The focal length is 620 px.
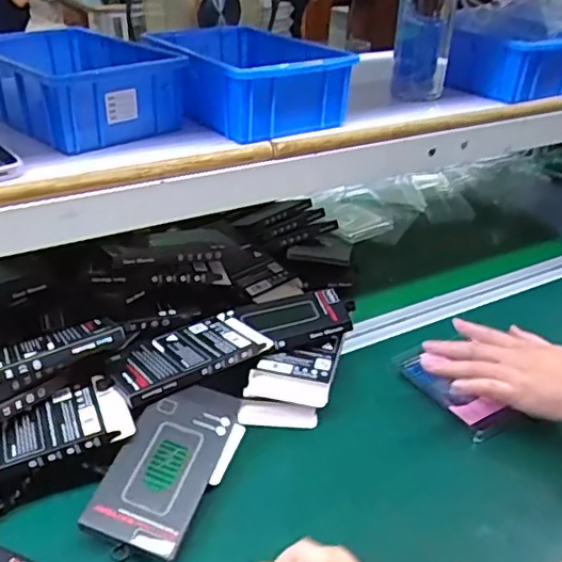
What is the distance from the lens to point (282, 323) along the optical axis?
634mm

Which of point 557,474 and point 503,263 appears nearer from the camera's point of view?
point 557,474

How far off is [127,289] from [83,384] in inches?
4.64

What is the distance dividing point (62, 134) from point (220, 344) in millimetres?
227

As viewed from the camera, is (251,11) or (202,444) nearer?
(202,444)

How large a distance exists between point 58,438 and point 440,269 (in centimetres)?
67.8

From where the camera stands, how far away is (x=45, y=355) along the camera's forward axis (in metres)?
0.498

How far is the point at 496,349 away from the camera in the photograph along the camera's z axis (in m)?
0.599

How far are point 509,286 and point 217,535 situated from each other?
485 millimetres

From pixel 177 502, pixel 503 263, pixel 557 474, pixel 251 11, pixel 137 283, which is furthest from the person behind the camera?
pixel 251 11

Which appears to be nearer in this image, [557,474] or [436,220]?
[557,474]

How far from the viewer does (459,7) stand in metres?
0.721

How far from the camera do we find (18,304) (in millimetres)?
607

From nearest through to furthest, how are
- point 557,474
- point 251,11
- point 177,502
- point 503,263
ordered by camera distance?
point 177,502 → point 557,474 → point 503,263 → point 251,11

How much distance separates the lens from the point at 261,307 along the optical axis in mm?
660

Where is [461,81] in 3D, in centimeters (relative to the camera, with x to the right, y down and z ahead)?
(21.4, -23.6, 76.2)

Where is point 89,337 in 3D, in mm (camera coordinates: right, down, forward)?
(-162, 48, 517)

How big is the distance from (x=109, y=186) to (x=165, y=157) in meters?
0.057

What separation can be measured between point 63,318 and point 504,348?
0.426 meters

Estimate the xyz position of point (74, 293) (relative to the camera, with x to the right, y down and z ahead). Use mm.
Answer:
(-204, 13, 606)

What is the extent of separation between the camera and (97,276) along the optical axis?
2.027 feet

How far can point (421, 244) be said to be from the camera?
97.3 centimetres

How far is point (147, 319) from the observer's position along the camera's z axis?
2.002 ft
